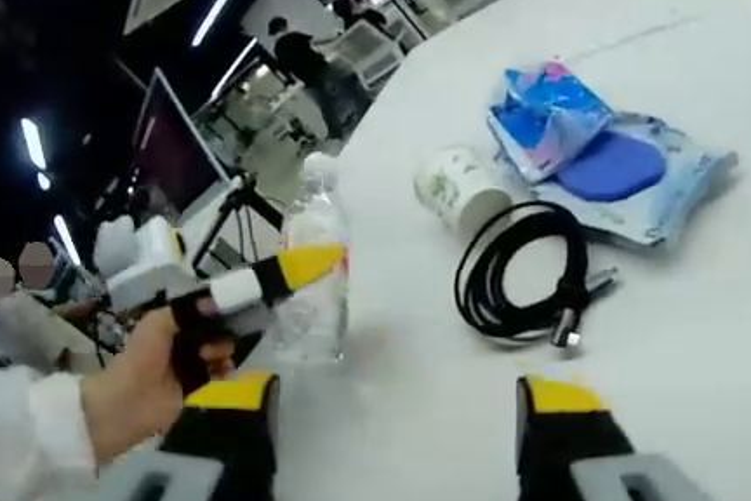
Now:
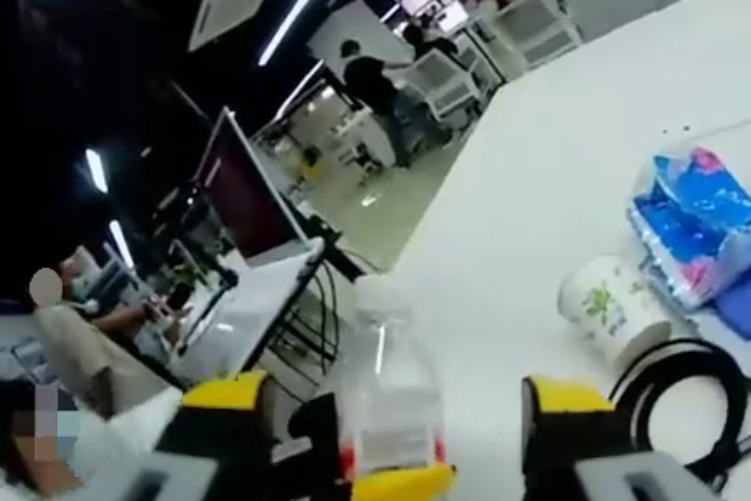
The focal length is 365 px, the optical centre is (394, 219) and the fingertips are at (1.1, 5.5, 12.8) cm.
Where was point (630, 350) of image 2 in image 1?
[469, 218]
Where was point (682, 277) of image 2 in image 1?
[526, 159]
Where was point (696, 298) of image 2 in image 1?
[538, 173]
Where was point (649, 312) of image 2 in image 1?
[479, 183]
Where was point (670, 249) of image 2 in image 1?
[517, 140]
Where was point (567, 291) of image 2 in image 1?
[421, 184]
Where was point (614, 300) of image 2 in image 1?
[450, 179]
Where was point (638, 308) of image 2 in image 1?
[470, 182]
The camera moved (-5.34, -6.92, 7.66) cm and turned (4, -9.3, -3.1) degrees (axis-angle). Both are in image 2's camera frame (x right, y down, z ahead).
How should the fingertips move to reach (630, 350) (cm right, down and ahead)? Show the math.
In image 1: (469, 218)
Lens distortion: too large to triangulate
Estimated depth ≈ 20.2 cm
Right of the camera ≈ 16.4 cm
Down from the camera ≈ 9.1 cm
From the fingertips = (right, down, depth) − fingertips = (16.4, 9.1, 20.2) − (1.1, 5.5, 12.8) = (15.3, 3.6, 7.4) cm
Would the fingertips close on that exact spot? no
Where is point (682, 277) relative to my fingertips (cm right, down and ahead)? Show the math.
In image 1: (526, 159)
Lens distortion: too large to triangulate
Estimated depth ≈ 21.5 cm
Right of the camera ≈ 22.4 cm
Down from the camera ≈ 4.5 cm
From the fingertips = (right, down, depth) − fingertips = (22.4, 4.5, 21.5) − (1.1, 5.5, 12.8) = (21.3, -1.0, 8.7) cm
Would the fingertips close on that exact spot? no
